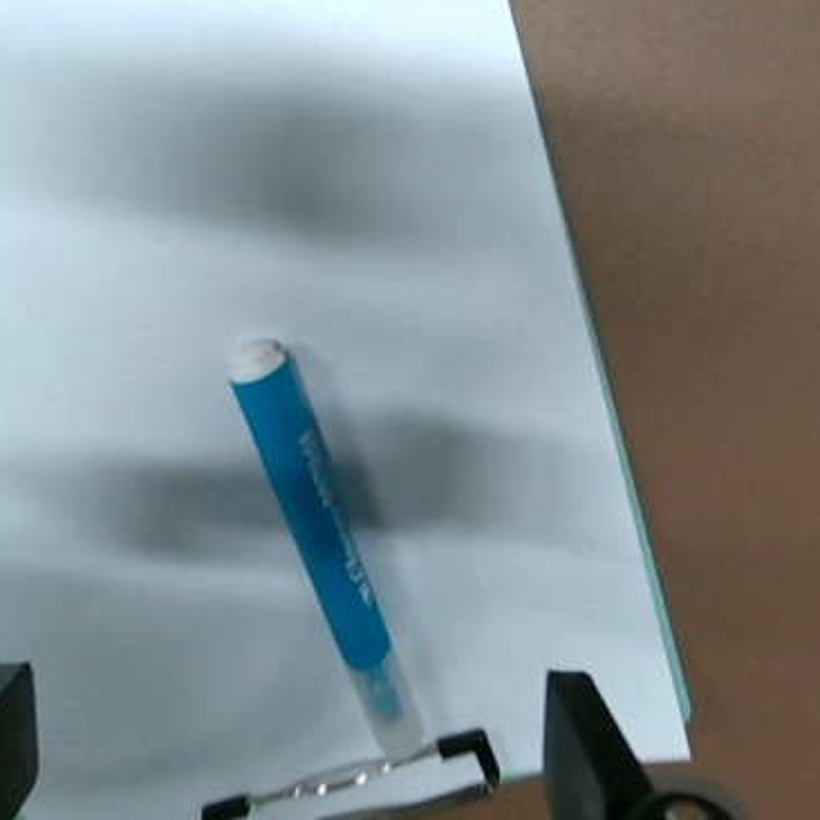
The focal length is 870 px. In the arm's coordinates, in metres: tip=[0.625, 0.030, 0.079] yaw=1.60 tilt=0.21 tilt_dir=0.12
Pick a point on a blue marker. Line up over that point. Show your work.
Blue marker: pixel (323, 538)
Spot straight below the gripper: (305, 519)
Error right in the image ≈ 0.005 m
Error up in the image ≈ -0.006 m
Image right, in the arm's axes = (cos(yaw), sin(yaw)) = (cos(1.60), sin(1.60)) = (-0.029, 1.000)
Image up, in the arm's axes = (-sin(yaw), cos(yaw)) = (-1.000, -0.029)
Move = error right * image right + error up * image up = 0.005 * (-0.029, 1.000) + (-0.006) * (-1.000, -0.029) = (0.006, 0.005) m
New position = tip + move = (0.625, 0.030) + (0.006, 0.005) = (0.631, 0.035) m
Length of the move = sqrt(0.006^2 + 0.005^2) = 0.008 m
Lined up already (within 0.02 m)? 0.008 < 0.02, so yes
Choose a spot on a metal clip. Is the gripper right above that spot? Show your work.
Metal clip: pixel (350, 800)
Spot straight below the gripper: (305, 519)
Error right in the image ≈ 0.011 m
Error up in the image ≈ -0.108 m
Image right, in the arm's axes = (cos(yaw), sin(yaw)) = (cos(1.60), sin(1.60)) = (-0.029, 1.000)
Image up, in the arm's axes = (-sin(yaw), cos(yaw)) = (-1.000, -0.029)
Move = error right * image right + error up * image up = 0.011 * (-0.029, 1.000) + (-0.108) * (-1.000, -0.029) = (0.108, 0.014) m
New position = tip + move = (0.625, 0.030) + (0.108, 0.014) = (0.733, 0.044) m
Length of the move = sqrt(0.108^2 + 0.014^2) = 0.109 m
Lined up (within 0.02 m)? 0.109 >= 0.02, so no
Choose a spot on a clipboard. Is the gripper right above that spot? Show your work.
Clipboard: pixel (81, 171)
Spot straight below the gripper: (305, 519)
Error right in the image ≈ -0.051 m
Error up in the image ≈ 0.090 m
Image right, in the arm's axes = (cos(yaw), sin(yaw)) = (cos(1.60), sin(1.60)) = (-0.029, 1.000)
Image up, in the arm's axes = (-sin(yaw), cos(yaw)) = (-1.000, -0.029)
Move = error right * image right + error up * image up = -0.051 * (-0.029, 1.000) + 0.090 * (-1.000, -0.029) = (-0.089, -0.054) m
New position = tip + move = (0.625, 0.030) + (-0.089, -0.054) = (0.536, -0.024) m
Length of the move = sqrt((-0.089)^2 + (-0.054)^2) = 0.104 m
Lined up (within 0.02 m)? 0.104 >= 0.02, so no
